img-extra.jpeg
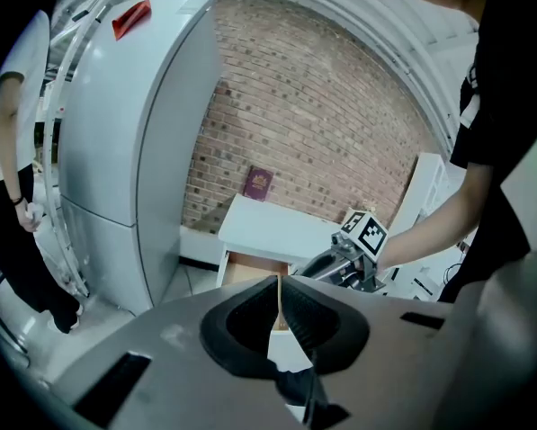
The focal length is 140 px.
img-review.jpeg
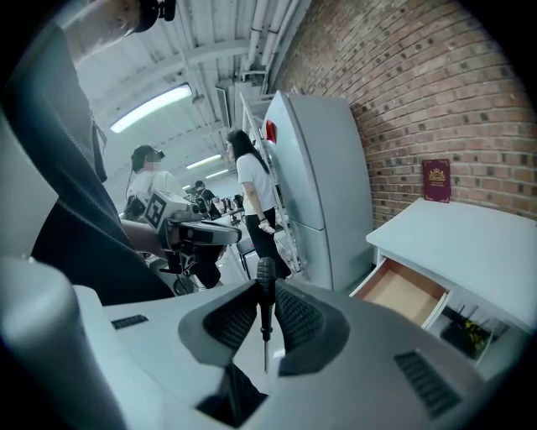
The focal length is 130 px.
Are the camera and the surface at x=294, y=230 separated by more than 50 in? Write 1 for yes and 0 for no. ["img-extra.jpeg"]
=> 0
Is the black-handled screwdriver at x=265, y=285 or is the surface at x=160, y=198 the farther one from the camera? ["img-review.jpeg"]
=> the surface at x=160, y=198
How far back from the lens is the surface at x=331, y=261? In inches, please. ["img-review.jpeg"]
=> roughly 31.1 in
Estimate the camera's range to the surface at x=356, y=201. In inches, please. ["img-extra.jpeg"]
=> roughly 44.9 in
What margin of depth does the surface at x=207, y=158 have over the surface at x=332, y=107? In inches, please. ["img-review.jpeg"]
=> roughly 115.2 in
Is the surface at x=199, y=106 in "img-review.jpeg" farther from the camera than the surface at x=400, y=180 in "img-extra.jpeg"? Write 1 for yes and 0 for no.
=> 1
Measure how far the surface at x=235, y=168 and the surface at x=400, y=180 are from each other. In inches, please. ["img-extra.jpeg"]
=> roughly 68.0 in
